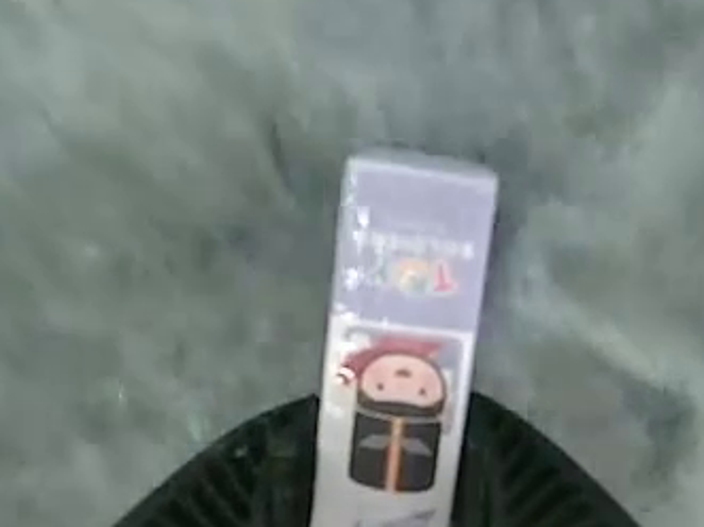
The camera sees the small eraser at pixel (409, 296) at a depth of 10.7 cm.
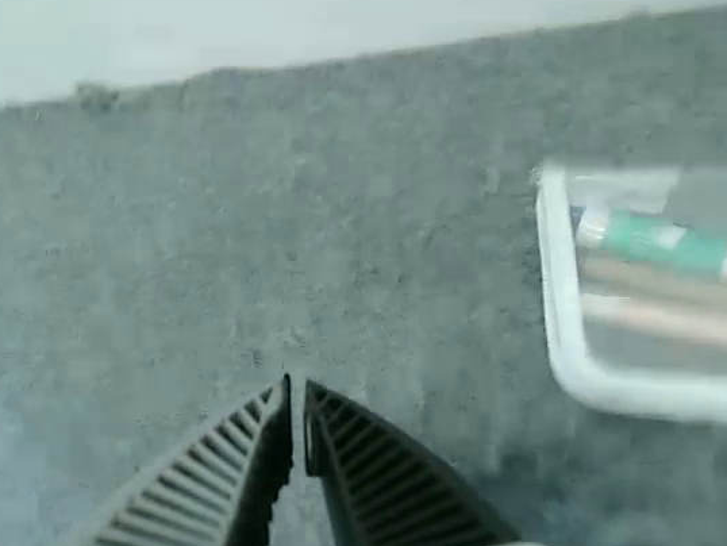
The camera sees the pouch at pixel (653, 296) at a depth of 24.8 cm.
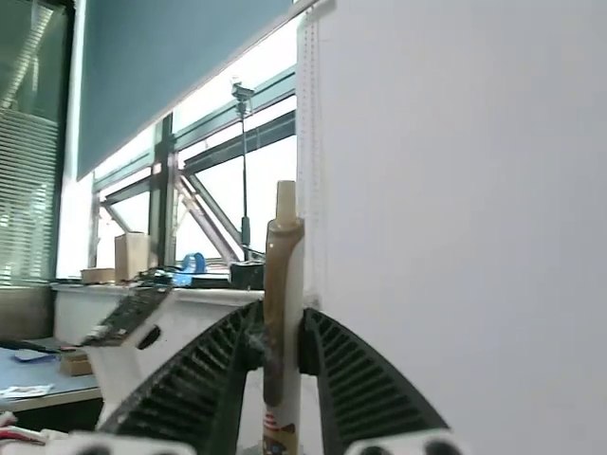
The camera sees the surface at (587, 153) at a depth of 44.3 cm.
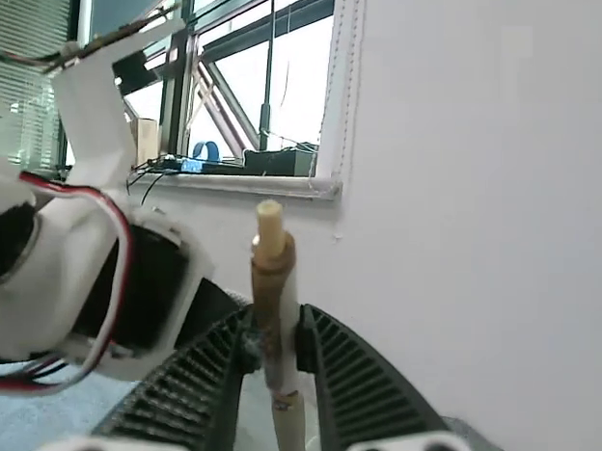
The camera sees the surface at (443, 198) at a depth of 51.7 cm.
